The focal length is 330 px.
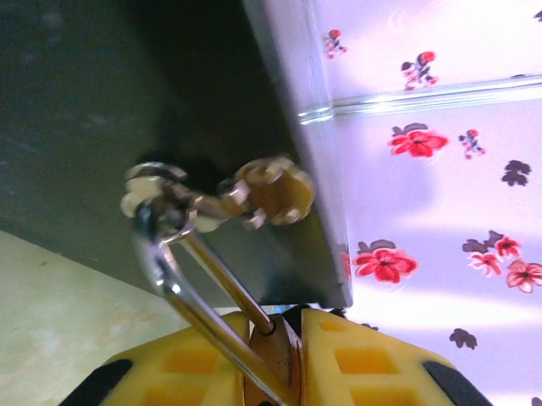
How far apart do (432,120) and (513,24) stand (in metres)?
0.214

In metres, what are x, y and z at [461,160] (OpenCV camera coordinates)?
(0.395, -0.088, 0.686)

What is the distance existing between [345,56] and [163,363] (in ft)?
2.269

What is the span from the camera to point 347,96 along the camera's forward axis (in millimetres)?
764

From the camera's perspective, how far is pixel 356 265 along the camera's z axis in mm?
672

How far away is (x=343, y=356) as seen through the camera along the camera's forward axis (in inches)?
2.70

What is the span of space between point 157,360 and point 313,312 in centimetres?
4.0

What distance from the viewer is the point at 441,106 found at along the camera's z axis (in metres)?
0.733

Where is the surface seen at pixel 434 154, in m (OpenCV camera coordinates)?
(0.349, -0.103, 0.705)

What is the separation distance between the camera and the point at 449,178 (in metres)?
0.681

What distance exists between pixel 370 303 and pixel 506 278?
24.4 cm

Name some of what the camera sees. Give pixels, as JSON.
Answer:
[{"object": "brass latch", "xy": [271, 190]}]

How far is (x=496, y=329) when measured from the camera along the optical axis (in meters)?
0.573

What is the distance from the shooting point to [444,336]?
1.936ft

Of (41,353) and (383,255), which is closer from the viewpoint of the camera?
(41,353)

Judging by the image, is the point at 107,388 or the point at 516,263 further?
the point at 516,263

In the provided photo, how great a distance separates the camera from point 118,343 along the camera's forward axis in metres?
0.148

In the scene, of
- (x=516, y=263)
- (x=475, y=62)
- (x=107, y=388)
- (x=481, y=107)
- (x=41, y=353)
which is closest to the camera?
(x=107, y=388)
